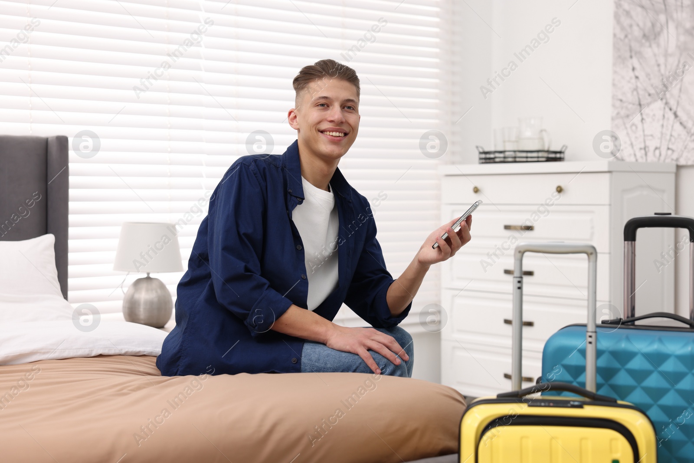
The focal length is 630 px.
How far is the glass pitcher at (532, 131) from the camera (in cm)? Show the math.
Opposite edges: (534, 117), (534, 150)
True size ≈ 17.0 cm
Size in pixels = 150 - 117 = 33 px
Distance = focal length × true size / size in pixels = 630 × 17.0 / 33 = 324.5 cm
